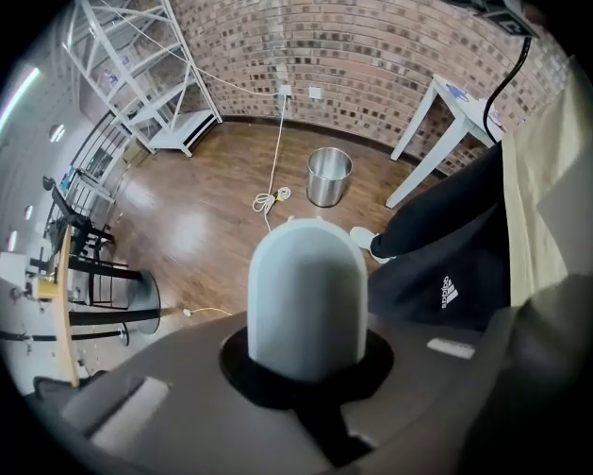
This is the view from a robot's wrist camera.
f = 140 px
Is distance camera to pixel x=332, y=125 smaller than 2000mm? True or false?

true

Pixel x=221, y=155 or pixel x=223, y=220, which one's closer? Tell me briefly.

The closer one is pixel x=223, y=220.

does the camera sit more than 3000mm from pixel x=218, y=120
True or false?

false

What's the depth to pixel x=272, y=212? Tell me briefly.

It's 930mm away.

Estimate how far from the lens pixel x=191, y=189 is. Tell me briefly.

Roughly 1044mm from the viewpoint.

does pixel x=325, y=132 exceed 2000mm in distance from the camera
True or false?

false

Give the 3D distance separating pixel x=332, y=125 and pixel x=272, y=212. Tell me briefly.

About 908mm apart.

